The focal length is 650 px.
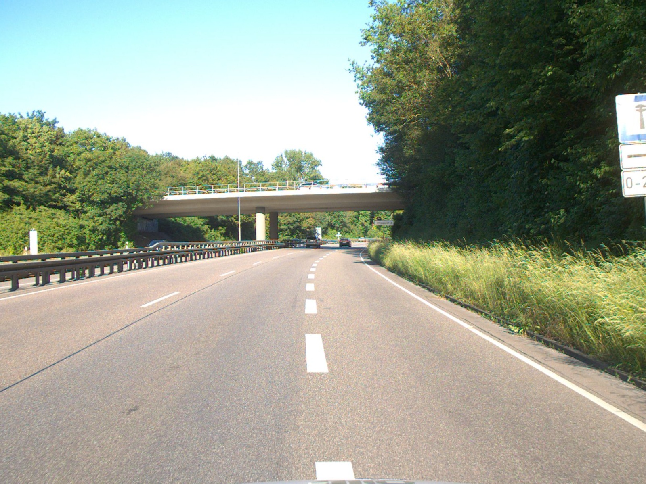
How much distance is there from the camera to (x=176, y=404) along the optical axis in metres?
6.03

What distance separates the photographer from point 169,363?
7.92 meters

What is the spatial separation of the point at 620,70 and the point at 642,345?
319 inches

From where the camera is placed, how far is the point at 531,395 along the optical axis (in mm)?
6569

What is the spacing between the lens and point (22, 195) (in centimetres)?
6951

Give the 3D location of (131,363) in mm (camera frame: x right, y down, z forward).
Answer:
(-2301, 1387, 7841)

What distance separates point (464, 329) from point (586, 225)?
793 centimetres

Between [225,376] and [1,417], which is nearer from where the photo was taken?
[1,417]

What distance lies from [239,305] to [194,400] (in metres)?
8.50

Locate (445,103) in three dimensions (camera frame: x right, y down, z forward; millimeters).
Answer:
(4821, -5211, 25543)

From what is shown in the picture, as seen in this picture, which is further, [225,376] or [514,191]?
[514,191]

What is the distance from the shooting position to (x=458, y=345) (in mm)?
9506

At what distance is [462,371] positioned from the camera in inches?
302

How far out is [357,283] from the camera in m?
22.2

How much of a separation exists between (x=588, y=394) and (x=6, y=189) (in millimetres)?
70876

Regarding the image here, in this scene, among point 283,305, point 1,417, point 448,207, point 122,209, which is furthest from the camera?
point 122,209

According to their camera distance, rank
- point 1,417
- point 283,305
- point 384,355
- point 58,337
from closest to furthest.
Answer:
point 1,417 → point 384,355 → point 58,337 → point 283,305

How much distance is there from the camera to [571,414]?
19.0 feet

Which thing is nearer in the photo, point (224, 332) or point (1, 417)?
point (1, 417)

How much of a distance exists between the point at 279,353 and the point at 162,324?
136 inches

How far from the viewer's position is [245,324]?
11348mm

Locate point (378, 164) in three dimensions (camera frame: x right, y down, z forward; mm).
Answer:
(5678, -7519, 66593)

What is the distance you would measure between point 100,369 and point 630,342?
610 cm
